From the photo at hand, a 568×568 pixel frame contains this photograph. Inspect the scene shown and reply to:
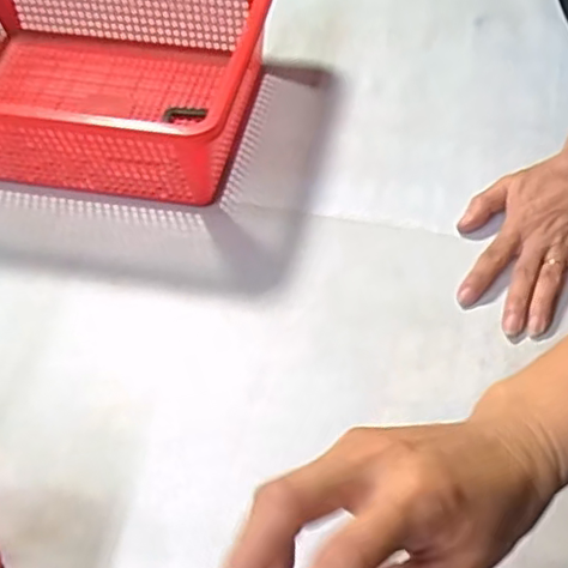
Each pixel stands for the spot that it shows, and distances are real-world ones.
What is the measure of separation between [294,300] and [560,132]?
0.303 metres

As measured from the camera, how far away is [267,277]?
1.880ft

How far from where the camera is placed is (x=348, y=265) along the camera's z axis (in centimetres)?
57.4

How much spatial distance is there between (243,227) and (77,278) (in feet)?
0.452

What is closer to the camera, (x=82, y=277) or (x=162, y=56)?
(x=82, y=277)

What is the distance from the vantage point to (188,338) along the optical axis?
540 mm

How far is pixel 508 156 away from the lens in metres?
0.648

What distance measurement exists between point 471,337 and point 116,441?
0.264 metres

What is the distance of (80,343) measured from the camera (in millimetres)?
550

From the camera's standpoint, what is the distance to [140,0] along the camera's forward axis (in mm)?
711

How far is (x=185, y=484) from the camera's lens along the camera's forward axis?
476 mm

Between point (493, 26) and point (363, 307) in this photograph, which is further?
point (493, 26)

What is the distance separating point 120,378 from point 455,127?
377 millimetres

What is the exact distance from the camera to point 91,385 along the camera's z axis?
1.730 feet

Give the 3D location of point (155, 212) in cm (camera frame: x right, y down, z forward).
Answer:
(-10.5, -5.7, 62.1)

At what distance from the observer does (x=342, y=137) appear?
666 millimetres

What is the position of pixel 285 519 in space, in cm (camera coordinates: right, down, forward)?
(0.1, 7.5, 22.6)

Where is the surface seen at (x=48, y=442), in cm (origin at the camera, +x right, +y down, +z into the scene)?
(-16.2, 11.1, 50.4)

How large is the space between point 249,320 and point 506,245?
8.05 inches

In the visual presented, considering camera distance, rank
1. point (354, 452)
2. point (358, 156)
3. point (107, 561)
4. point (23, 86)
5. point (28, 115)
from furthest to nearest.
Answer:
point (23, 86)
point (358, 156)
point (28, 115)
point (107, 561)
point (354, 452)

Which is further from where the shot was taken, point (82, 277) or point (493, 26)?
point (493, 26)

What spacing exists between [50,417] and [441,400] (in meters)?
0.276

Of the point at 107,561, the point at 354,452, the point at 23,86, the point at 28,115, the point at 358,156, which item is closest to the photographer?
the point at 354,452
